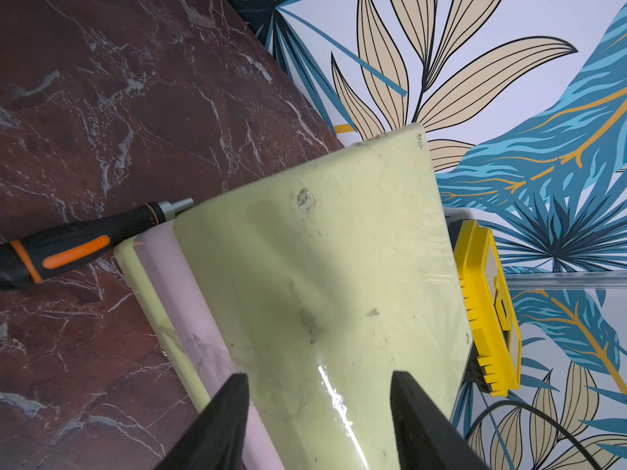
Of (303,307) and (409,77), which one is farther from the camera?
(409,77)

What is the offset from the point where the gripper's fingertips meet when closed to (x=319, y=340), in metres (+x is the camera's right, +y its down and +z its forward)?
(0.000, -0.009, 0.013)

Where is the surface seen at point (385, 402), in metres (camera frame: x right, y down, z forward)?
(0.037, 0.080, 0.134)

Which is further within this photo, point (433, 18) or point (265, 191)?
point (433, 18)

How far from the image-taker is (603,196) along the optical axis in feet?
1.566

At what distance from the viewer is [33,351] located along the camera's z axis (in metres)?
0.209

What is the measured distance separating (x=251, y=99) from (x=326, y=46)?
0.135 metres

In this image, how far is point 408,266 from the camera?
6.50 inches

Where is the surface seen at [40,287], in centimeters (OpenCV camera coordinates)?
(-21.8, 3.9, 21.5)

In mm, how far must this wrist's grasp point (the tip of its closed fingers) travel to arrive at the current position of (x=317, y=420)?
31

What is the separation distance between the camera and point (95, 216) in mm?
243

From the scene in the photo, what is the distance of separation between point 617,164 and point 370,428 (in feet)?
1.935

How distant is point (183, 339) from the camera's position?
177 mm

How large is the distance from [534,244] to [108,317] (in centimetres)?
84.6

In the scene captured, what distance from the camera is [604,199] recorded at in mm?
483

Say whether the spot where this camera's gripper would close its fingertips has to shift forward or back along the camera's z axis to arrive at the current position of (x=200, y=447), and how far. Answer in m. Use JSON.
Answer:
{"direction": "back", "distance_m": 0.033}

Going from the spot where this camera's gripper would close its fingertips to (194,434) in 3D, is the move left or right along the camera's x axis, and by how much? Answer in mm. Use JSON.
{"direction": "left", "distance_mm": 32}

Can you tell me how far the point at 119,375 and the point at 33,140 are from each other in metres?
0.201

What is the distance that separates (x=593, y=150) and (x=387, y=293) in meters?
0.515

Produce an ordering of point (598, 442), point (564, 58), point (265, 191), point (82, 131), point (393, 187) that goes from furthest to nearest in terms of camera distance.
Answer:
point (598, 442) → point (564, 58) → point (82, 131) → point (393, 187) → point (265, 191)

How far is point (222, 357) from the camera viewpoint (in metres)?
0.160

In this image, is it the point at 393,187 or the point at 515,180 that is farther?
the point at 515,180

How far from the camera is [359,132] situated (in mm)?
503

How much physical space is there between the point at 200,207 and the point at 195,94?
0.930 ft

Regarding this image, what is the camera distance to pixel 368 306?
0.130 m

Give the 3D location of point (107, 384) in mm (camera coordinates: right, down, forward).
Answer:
(-181, 123, 236)

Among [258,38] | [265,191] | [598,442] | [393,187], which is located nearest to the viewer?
[265,191]
